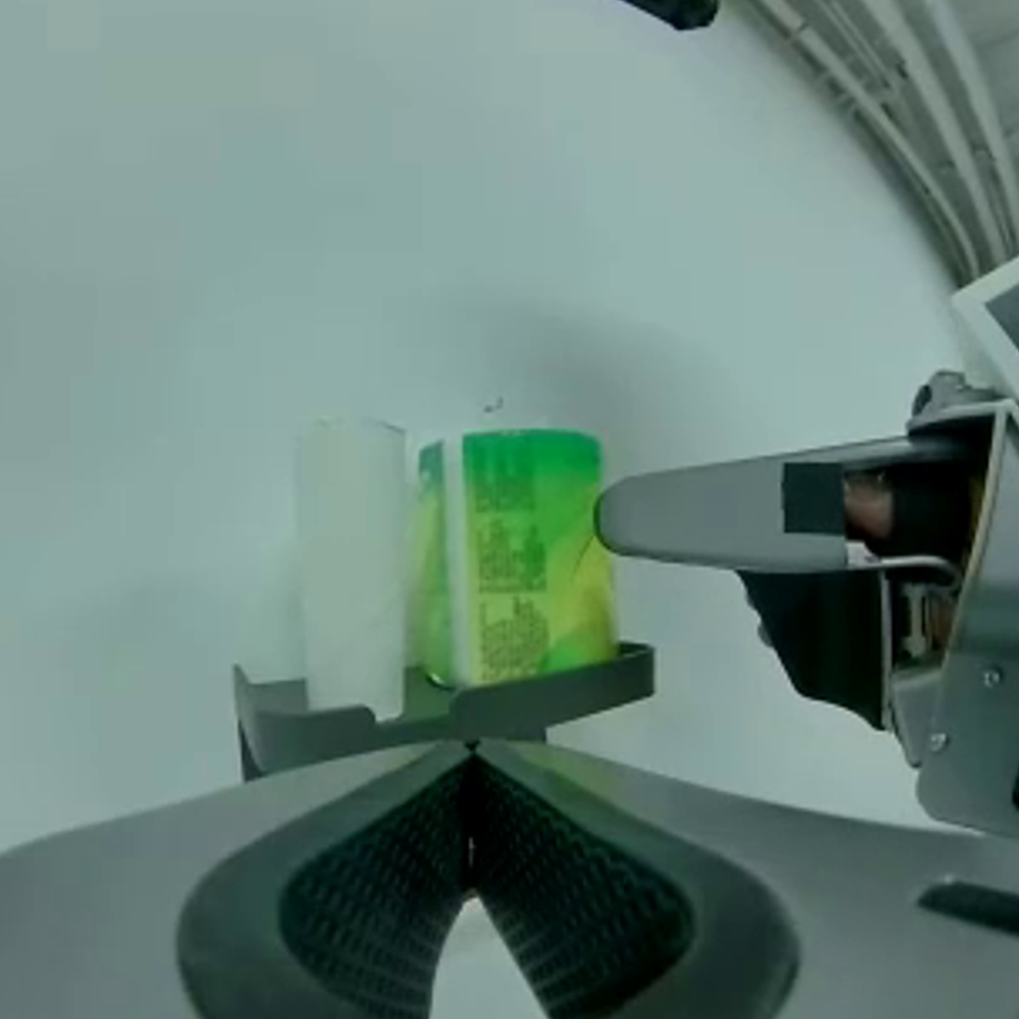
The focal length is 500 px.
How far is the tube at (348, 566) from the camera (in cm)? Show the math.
True span ≈ 3.7 cm
Endpoints: (300, 566), (410, 566)
Apparent span = 410 − 300 = 110 px
Depth = focal length × true span ÷ apparent span = 500 × 3.7 ÷ 110 = 16.8 cm
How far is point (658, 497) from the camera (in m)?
0.141
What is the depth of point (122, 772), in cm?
17.0
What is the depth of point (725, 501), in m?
0.131
